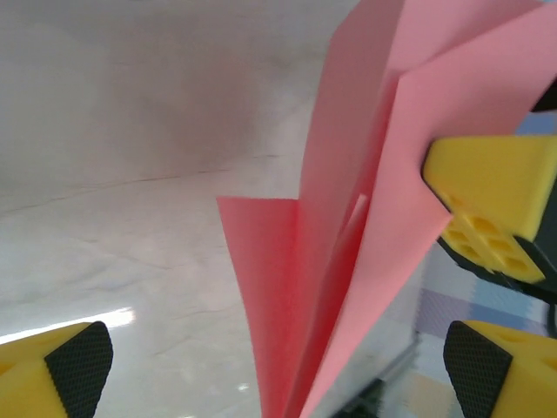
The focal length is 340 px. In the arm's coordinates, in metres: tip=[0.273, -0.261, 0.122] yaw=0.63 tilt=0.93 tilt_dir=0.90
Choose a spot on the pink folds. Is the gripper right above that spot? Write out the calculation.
Pink folds: at (348, 261)
Going straight down, the gripper lands at: (93, 255)
Offset right in the image ≈ 0.032 m
Offset up in the image ≈ 0.014 m
Image right, in the arm's axes = (cos(yaw), sin(yaw)) = (cos(0.63), sin(0.63)) = (0.808, 0.589)
Image up, in the arm's axes = (-sin(yaw), cos(yaw)) = (-0.589, 0.808)
Move = offset right × image right + offset up × image up = 0.032 × (0.808, 0.589) + 0.014 × (-0.589, 0.808) = (0.018, 0.030) m
Target = tip + move = (0.273, -0.261) + (0.018, 0.030) = (0.291, -0.231) m
Distance to move = √(0.018² + 0.030²) = 0.035 m
Lined up (within 0.02 m)? 0.035 ≥ 0.02, so no
